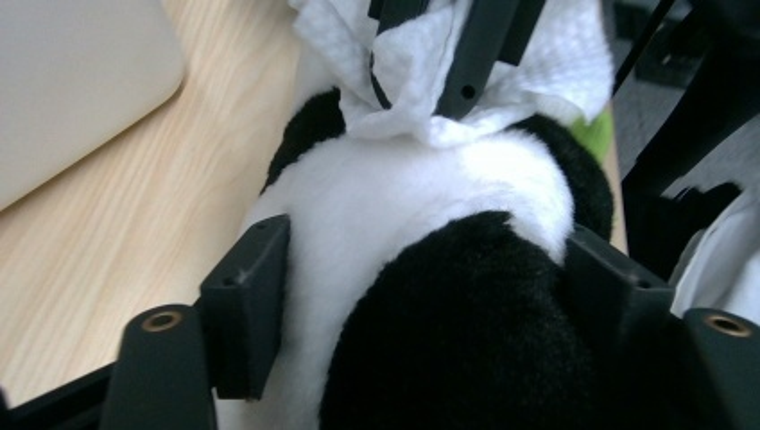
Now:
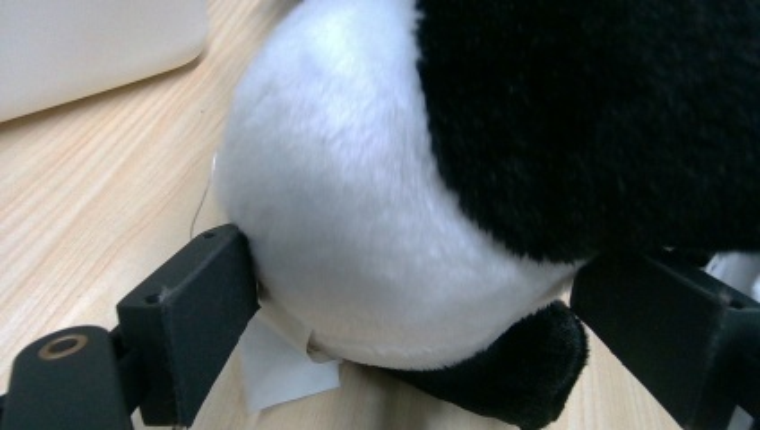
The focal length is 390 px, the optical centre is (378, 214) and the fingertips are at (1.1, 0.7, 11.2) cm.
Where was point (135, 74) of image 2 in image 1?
[122, 124]
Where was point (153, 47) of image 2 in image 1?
[135, 98]
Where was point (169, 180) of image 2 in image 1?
[174, 231]
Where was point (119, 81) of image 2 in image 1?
[112, 135]
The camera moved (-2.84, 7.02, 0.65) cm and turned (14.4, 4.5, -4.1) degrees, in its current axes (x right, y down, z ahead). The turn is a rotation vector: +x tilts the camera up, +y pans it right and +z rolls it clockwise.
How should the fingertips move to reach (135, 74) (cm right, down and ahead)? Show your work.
Match in image 1: (122, 124)
Lens distortion: small
With the camera's turn undone = (122, 124) rotated by (-14.4, -4.5, 4.1) degrees = (89, 202)
Disparity in y = 202 − 74 = 128 px
Pixels from centre = 202 − 214 = -12 px
Depth = (focal length × move down − pixels from centre × move ahead) / disparity = (390 × 7.02 − (-12) × 0.65) / 128 = (2737.8 − (-7.8)) / 128 = 2745.6 / 128 = 21.4 cm
Right of the camera ≈ -13.5 cm
Down from the camera ≈ -7.8 cm
From the fingertips = (right, down, depth) − fingertips = (-13.5, -7.8, 21.4) − (1.1, 0.7, 11.2) = (-14.6, -8.5, 10.2) cm
Between the fingers? no
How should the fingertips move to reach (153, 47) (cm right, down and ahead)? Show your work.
Match in image 1: (135, 98)
Lens distortion: small
With the camera's turn undone = (135, 98) rotated by (-14.4, -4.5, 4.1) degrees = (109, 178)
Disparity in y = 178 − 47 = 131 px
Pixels from centre = 178 − 214 = -36 px
Depth = (focal length × move down − pixels from centre × move ahead) / disparity = (390 × 7.02 − (-36) × 0.65) / 131 = (2737.8 − (-23.4)) / 131 = 2761.2 / 131 = 21.1 cm
Right of the camera ≈ -12.3 cm
Down from the camera ≈ -9.2 cm
From the fingertips = (right, down, depth) − fingertips = (-12.3, -9.2, 21.1) − (1.1, 0.7, 11.2) = (-13.4, -9.9, 9.9) cm
Between the fingers? no
